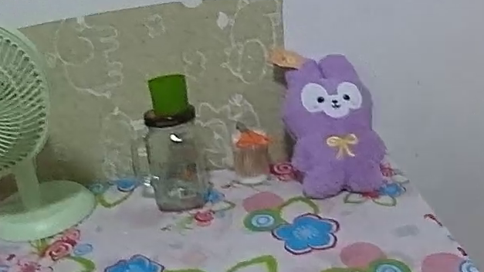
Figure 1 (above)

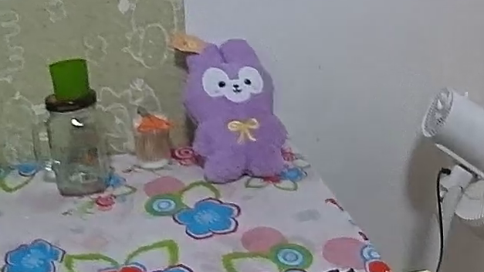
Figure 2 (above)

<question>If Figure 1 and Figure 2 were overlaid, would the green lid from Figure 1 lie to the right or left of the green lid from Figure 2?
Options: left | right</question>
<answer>right</answer>
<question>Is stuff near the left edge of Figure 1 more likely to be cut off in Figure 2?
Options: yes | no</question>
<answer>yes</answer>
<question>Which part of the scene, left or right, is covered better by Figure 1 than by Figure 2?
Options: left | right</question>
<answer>left</answer>
